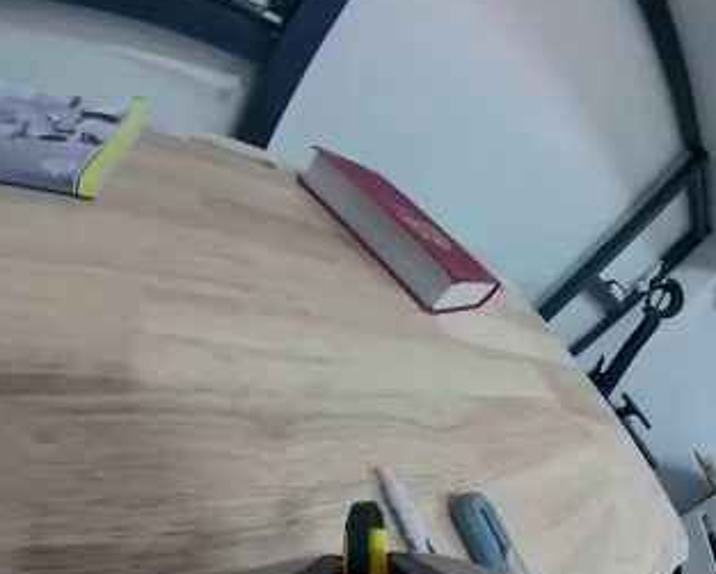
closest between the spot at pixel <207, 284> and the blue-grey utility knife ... blue-grey utility knife
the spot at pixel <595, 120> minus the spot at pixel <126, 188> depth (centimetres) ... 86.9
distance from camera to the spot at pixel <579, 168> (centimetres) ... 126.7
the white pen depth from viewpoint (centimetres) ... 14.7
